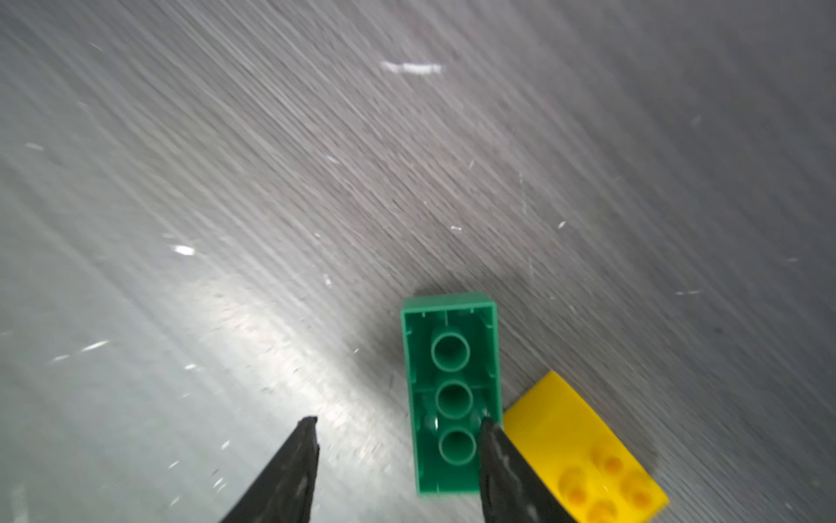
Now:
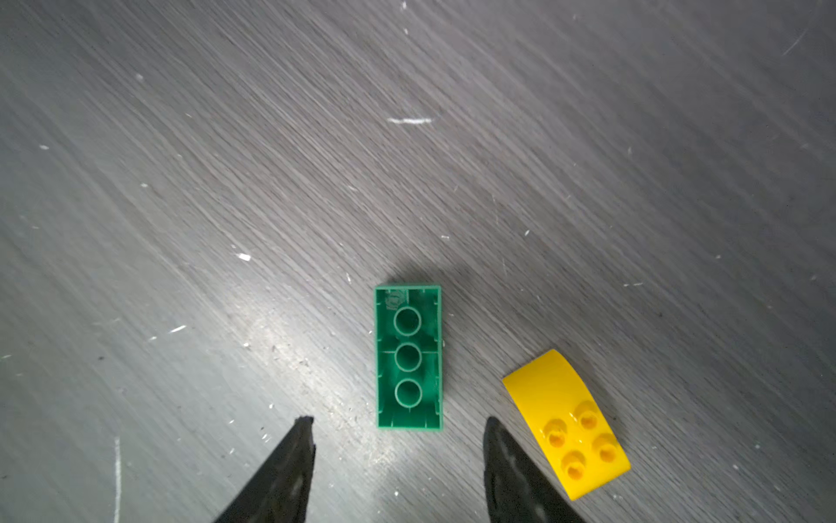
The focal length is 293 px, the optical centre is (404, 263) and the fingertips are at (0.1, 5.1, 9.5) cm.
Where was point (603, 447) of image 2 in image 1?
[635, 490]
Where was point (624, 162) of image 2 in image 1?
[689, 136]
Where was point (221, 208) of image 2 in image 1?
[149, 181]
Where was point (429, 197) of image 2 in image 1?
[435, 174]
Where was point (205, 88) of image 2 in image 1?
[120, 9]
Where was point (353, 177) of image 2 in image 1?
[333, 143]
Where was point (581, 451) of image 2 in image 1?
[609, 499]
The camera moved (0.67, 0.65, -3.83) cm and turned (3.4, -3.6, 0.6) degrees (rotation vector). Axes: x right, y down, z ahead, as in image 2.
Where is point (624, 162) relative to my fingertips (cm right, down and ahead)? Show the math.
Same point in image 1: (689, 136)
Lens distortion: small
With the camera's turn undone = (689, 136) rotated by (-3.4, 3.6, -0.6) degrees = (718, 145)
Shift in x = 718 − 624 = 94 px
Pixels from centre = 718 − 404 = 314 px
Depth = (focal length × move right − pixels from centre × move ahead) / shift = (293 × 0.67 − 314 × (-3.83)) / 94 = (196.31 − (-1202.62)) / 94 = 1398.93 / 94 = 14.9 cm
Right of the camera ≈ 11.2 cm
Down from the camera ≈ -4.8 cm
Offset = (right, down, depth) − fingertips = (11.2, -4.8, 14.9) − (0.1, 5.1, 9.5) = (11.1, -9.9, 5.4) cm
Between the fingers? no
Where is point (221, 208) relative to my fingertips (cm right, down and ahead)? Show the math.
Same point in image 1: (149, 181)
Lens distortion: small
With the camera's turn undone = (149, 181) rotated by (-3.4, 3.6, -0.6) degrees = (182, 205)
Shift in x = 182 − 221 = -39 px
Pixels from centre = 182 − 404 = -222 px
Depth = (focal length × move right − pixels from centre × move ahead) / shift = (293 × 0.67 − (-222) × (-3.83)) / (-39) = (196.31 − 850.26) / (-39) = -653.95 / (-39) = 16.8 cm
Right of the camera ≈ -10.5 cm
Down from the camera ≈ -3.0 cm
Offset = (right, down, depth) − fingertips = (-10.5, -3.0, 16.8) − (0.1, 5.1, 9.5) = (-10.6, -8.1, 7.3) cm
Between the fingers? no
